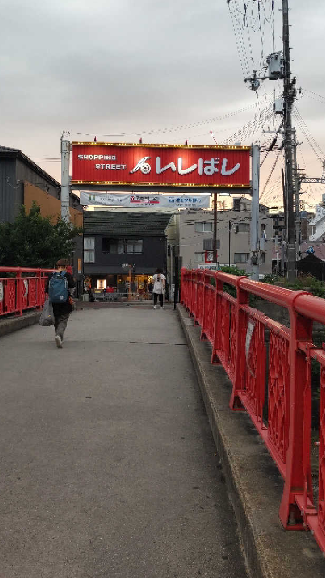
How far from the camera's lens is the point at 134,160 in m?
27.6

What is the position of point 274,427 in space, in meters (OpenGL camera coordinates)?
(0.62, -0.77, -3.00)

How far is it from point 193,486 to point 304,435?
4.61 ft

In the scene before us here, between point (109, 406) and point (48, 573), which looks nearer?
point (48, 573)

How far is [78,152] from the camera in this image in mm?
27337

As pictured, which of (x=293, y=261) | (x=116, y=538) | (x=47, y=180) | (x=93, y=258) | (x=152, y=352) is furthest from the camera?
(x=93, y=258)

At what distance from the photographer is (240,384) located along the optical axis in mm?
4276

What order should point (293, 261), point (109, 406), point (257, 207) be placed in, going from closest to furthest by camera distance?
point (109, 406) < point (293, 261) < point (257, 207)

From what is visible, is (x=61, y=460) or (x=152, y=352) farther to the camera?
(x=152, y=352)

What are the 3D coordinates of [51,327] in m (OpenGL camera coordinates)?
(-2.58, -0.89, -12.41)

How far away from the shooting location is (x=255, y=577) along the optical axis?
238cm

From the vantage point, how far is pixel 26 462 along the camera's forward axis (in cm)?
393

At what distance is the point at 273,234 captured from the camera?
241 ft

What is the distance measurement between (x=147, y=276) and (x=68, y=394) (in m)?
51.6

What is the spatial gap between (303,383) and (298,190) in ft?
141

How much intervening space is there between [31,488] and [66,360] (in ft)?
14.4

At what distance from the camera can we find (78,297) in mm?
35639

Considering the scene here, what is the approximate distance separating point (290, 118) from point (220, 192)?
6.09 meters

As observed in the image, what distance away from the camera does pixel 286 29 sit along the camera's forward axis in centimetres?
2366

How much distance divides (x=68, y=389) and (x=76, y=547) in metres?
3.35

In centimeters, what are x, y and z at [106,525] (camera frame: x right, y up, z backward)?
(-31, -131, -303)

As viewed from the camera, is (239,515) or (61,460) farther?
(61,460)

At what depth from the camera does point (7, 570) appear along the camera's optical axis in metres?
2.59
